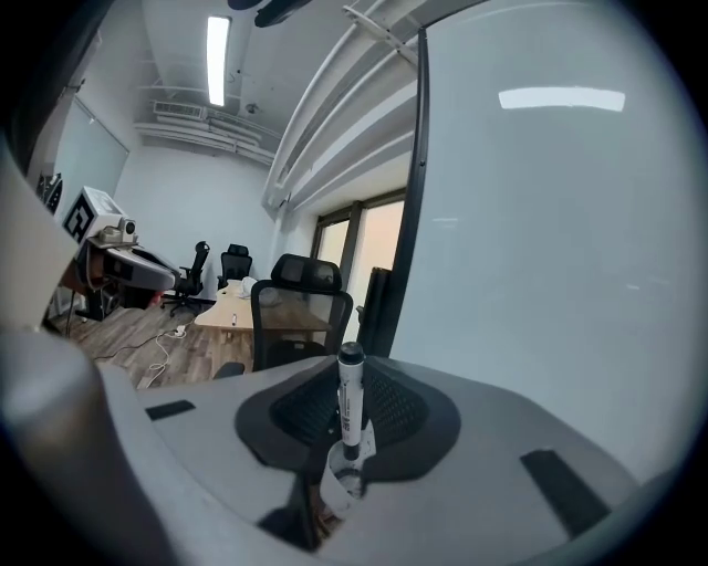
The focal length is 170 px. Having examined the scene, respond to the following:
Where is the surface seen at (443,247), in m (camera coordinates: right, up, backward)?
(0.071, 0.024, -0.125)

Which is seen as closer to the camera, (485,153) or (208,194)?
(485,153)

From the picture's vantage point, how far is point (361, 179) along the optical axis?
1.09m

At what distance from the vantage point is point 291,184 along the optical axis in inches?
67.03

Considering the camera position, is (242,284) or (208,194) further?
(208,194)

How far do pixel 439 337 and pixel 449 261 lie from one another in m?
0.06

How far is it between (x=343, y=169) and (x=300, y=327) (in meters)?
1.28

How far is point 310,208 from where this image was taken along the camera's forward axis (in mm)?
1939

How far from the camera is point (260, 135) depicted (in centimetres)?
197.3

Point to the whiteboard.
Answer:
(553,220)

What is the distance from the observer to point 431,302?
5.02 inches

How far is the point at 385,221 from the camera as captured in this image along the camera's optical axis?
4.170ft

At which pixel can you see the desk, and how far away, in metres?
(239, 312), 0.902 metres

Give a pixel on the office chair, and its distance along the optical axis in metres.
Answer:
[295, 314], 0.808 metres

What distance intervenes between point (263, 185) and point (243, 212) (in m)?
0.60

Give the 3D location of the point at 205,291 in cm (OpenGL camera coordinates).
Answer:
(-249.7, -24.6, -224.0)

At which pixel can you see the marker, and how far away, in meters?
[350,411], 0.111 meters

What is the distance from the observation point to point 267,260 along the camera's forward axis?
272.9cm

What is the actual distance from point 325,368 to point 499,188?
0.17 metres

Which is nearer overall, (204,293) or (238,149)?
(238,149)

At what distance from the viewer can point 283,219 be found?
252.8 cm
